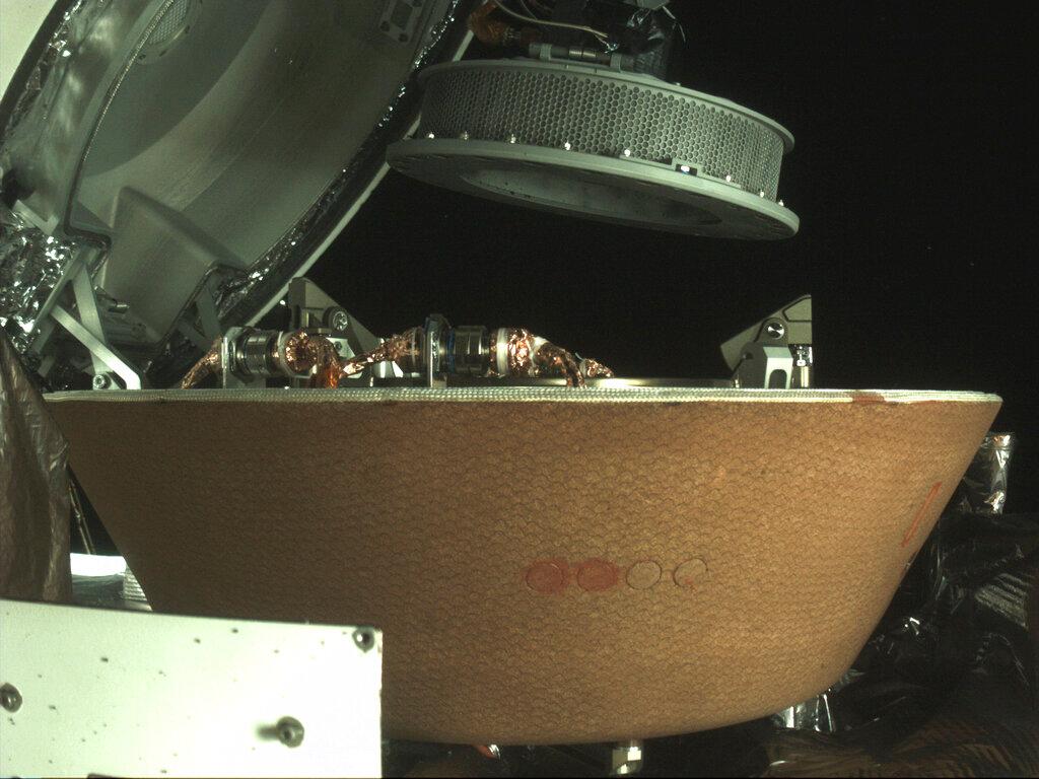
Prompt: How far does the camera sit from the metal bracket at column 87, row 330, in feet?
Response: Roughly 5.3 feet from the viewpoint.

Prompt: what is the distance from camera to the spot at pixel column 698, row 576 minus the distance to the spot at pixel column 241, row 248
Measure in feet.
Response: Close to -1.9 feet.

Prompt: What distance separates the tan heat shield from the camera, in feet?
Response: 4.2 feet, roughly.

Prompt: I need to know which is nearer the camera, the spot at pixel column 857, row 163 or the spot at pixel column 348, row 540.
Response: The spot at pixel column 348, row 540.

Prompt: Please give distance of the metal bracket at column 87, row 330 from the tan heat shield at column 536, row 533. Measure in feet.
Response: Roughly 1.9 feet.

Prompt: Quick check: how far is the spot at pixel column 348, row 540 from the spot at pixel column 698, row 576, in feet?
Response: Just about 0.9 feet.

